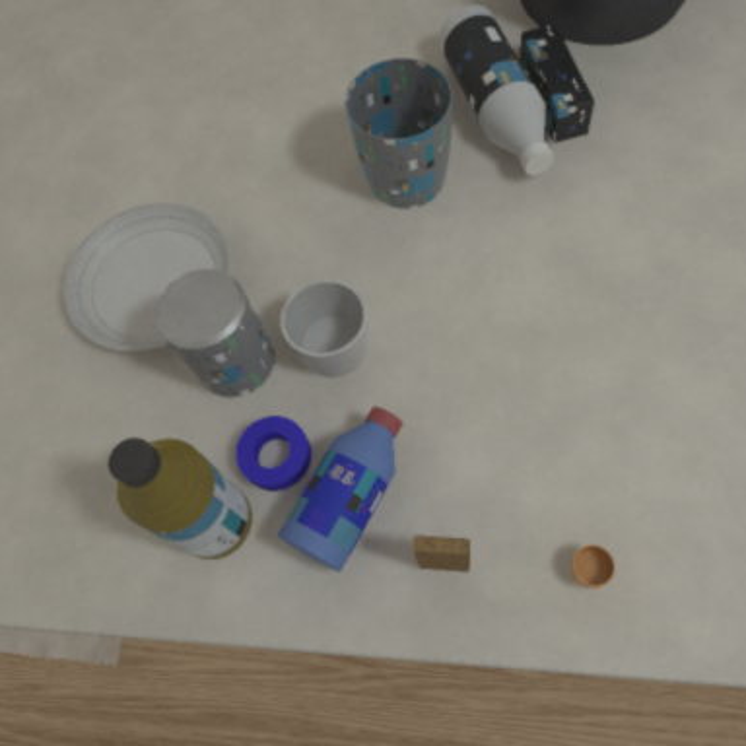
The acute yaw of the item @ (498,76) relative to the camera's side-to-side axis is 71°.
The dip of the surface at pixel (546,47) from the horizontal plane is 0°.
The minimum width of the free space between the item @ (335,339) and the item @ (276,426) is 2 inches.
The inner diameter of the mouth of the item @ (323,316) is 3 inches.
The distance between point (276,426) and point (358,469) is 4 inches.
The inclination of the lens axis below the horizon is 65°.
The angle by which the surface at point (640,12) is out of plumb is 11°.
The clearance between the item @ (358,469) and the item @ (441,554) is 2 inches.
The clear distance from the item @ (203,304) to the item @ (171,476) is 3 inches.
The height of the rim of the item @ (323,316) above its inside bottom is 2 inches.
